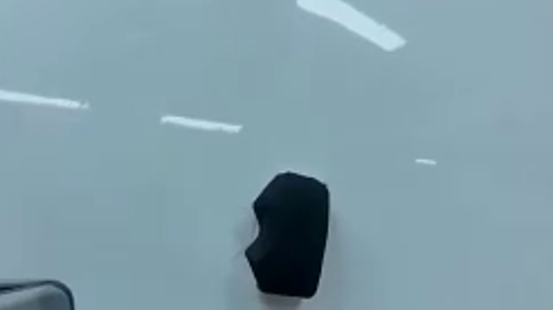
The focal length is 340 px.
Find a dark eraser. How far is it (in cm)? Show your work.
Pixel: (288, 236)
Edges: (278, 294), (297, 174)
Size in the image = sqrt((297 - 278)^2 + (294 - 174)^2) = 121 px
True size: about 11.9 cm
Depth = focal length * true size / size in the image = 340 * 11.9 / 121 = 33.4 cm
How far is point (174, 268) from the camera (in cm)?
33.6
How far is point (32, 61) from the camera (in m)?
0.382
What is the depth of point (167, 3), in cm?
41.6
